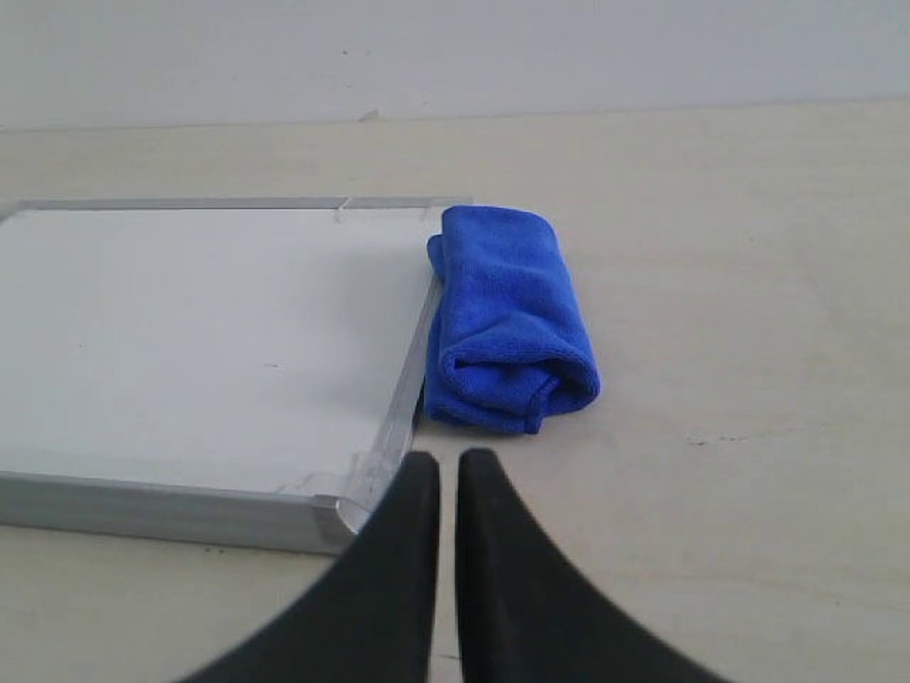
The cloth has a width of 8.2 cm.
